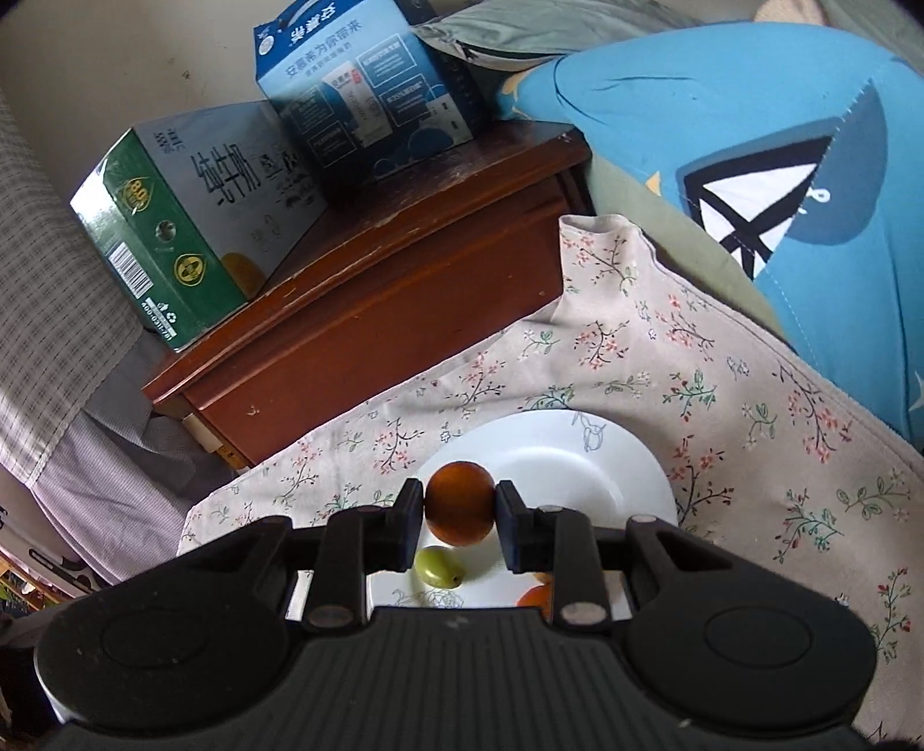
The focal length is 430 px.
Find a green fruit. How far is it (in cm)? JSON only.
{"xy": [438, 569], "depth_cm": 24.6}
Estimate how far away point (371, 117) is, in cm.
45.9
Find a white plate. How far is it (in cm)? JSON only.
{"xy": [563, 457], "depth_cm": 28.8}
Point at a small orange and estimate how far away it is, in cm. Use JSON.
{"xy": [460, 489], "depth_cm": 13.5}
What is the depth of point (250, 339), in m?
0.357
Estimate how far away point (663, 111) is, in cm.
16.8
